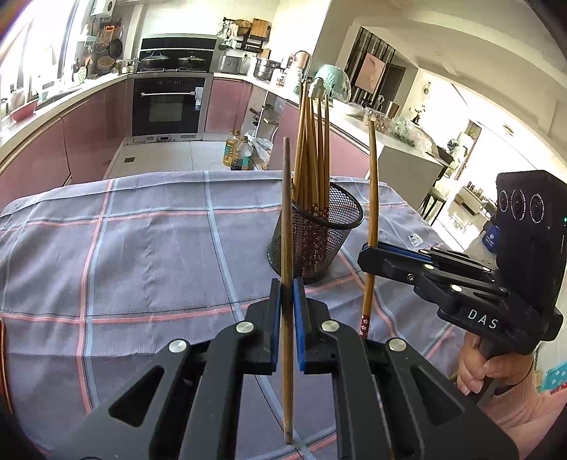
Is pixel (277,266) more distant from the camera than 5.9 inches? Yes.
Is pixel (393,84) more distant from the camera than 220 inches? No.
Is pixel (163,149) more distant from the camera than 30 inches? Yes.
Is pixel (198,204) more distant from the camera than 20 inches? No.
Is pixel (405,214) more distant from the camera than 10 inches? Yes.
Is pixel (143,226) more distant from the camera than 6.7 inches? Yes.
